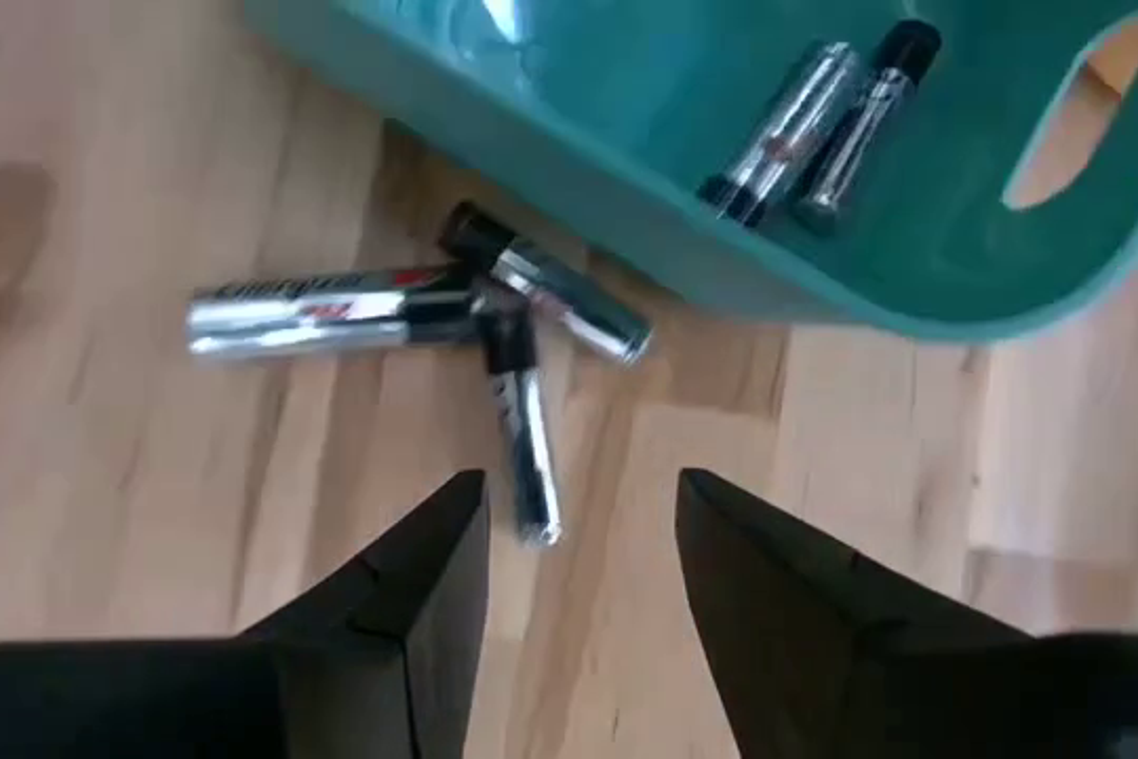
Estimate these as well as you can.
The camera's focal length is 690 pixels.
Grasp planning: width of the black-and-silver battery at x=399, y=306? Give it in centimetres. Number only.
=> 1.3
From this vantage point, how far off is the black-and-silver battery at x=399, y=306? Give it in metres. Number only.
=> 0.121
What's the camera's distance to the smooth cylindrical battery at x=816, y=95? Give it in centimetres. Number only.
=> 13.0
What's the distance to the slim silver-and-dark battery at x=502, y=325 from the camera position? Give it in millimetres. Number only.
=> 127
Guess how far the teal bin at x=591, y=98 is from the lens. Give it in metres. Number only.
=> 0.136
